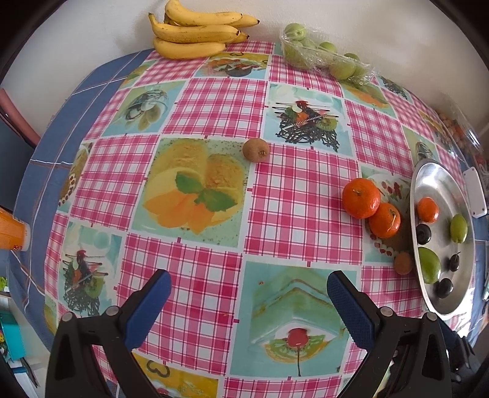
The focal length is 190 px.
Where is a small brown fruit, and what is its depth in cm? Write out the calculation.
Pixel: (256, 148)
Opposite edges: (241, 150), (270, 150)
Size in pixels = 270 - 241 = 29 px
Real size: about 2.8 cm
Depth = focal length * real size / size in pixels = 190 * 2.8 / 29 = 18.3 cm
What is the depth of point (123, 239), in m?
0.17
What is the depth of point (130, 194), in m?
0.18
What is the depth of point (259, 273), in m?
0.16
